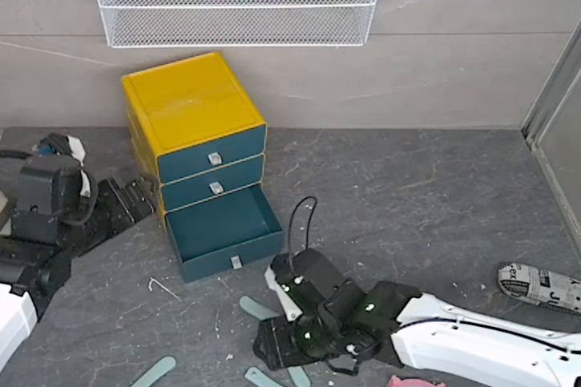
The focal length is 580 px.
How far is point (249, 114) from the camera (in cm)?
95.5
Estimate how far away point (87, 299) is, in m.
0.988
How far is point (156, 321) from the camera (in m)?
0.961
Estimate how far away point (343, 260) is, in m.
1.038
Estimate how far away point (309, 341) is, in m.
0.724
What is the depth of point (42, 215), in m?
0.585
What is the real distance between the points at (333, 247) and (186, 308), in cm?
28.7
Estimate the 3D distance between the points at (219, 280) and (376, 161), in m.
0.420
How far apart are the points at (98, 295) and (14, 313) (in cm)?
48.9
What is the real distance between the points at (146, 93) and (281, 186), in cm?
33.0
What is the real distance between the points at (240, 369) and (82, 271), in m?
0.326
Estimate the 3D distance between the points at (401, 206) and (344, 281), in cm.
48.6
